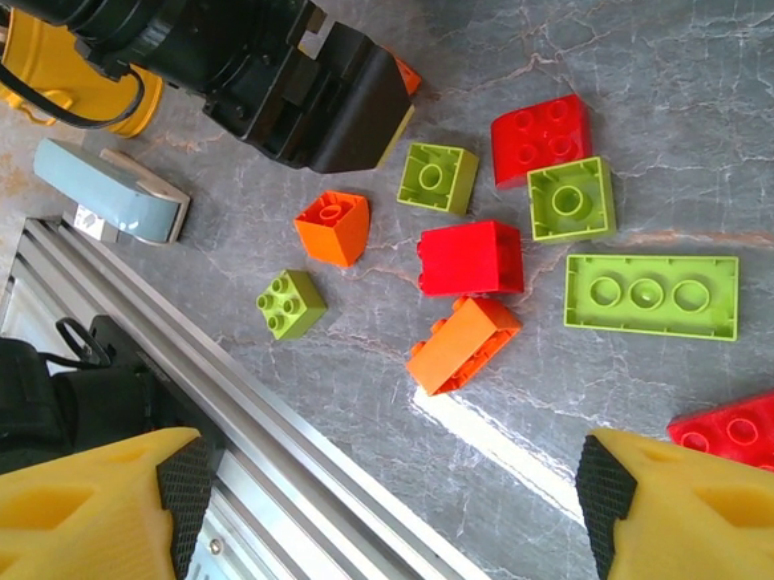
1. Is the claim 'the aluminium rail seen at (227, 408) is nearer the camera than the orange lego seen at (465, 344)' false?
yes
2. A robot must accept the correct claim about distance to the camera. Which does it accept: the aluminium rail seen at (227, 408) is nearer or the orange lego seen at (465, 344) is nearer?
the orange lego is nearer
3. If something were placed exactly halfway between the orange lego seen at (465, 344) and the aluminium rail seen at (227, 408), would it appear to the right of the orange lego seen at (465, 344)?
no
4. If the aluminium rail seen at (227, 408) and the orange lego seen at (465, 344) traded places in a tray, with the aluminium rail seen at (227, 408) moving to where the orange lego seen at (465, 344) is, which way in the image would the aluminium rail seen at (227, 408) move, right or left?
right
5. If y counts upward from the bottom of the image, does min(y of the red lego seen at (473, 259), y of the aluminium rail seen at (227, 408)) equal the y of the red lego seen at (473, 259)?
no
